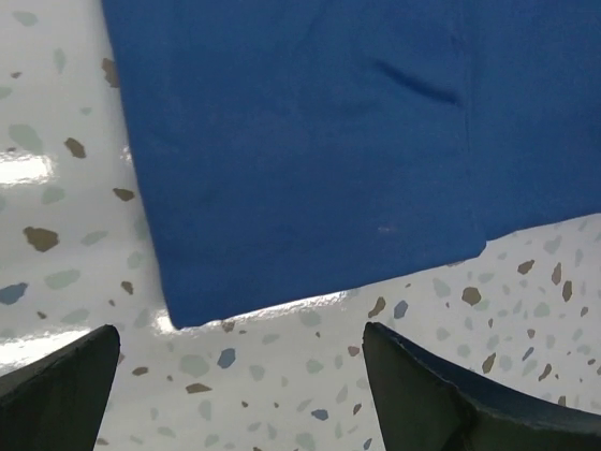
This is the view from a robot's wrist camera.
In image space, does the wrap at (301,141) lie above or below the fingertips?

above

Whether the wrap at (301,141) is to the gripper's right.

yes

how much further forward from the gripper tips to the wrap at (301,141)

0.168m

